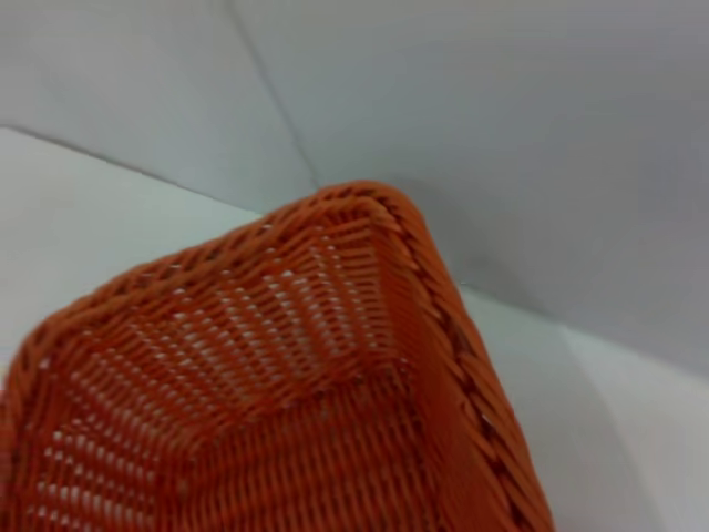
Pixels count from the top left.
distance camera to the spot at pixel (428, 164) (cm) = 31
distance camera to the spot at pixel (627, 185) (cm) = 25
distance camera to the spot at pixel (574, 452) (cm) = 33
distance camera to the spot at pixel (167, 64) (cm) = 36
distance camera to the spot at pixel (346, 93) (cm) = 30
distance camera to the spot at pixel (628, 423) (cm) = 33
